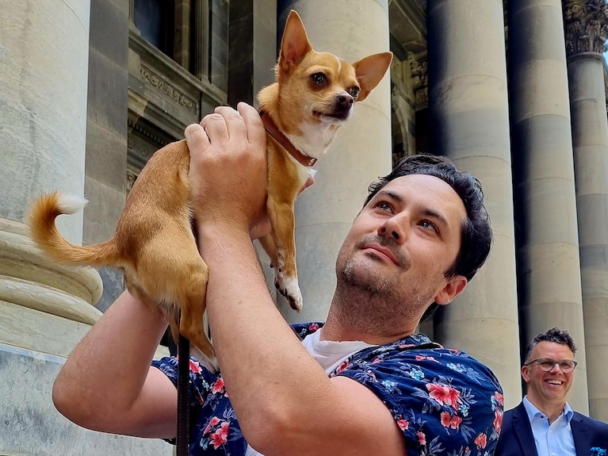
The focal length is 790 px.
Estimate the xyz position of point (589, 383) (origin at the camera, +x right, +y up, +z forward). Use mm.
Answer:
(7546, -4109, 20730)

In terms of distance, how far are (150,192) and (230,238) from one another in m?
0.36

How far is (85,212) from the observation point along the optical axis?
9045 mm

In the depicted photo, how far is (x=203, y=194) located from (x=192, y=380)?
72cm

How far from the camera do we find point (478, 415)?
2203 mm

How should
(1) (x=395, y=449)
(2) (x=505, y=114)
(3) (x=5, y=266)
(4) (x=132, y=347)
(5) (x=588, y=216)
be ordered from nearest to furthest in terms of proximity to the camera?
(1) (x=395, y=449), (4) (x=132, y=347), (3) (x=5, y=266), (2) (x=505, y=114), (5) (x=588, y=216)

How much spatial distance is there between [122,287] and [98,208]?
1.12 m

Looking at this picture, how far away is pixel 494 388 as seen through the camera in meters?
2.35

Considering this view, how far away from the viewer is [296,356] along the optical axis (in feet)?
6.29

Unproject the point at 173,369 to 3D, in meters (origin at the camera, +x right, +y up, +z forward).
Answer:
(-0.46, -0.50, 2.82)

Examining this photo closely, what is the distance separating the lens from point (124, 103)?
34.1 ft

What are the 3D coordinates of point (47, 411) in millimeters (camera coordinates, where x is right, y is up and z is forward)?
(-1310, -934, 4047)

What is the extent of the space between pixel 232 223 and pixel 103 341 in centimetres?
59

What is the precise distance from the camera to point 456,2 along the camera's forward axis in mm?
13752

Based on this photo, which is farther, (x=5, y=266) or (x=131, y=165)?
(x=131, y=165)

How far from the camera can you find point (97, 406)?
2.49 metres

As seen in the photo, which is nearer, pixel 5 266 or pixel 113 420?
pixel 113 420

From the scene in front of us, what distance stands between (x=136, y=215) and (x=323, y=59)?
1115 millimetres

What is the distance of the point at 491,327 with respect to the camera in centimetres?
1252

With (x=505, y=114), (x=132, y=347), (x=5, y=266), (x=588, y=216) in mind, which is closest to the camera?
(x=132, y=347)

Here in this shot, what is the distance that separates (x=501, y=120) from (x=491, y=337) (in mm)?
3672

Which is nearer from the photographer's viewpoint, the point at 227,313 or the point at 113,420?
the point at 227,313

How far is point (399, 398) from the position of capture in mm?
2086
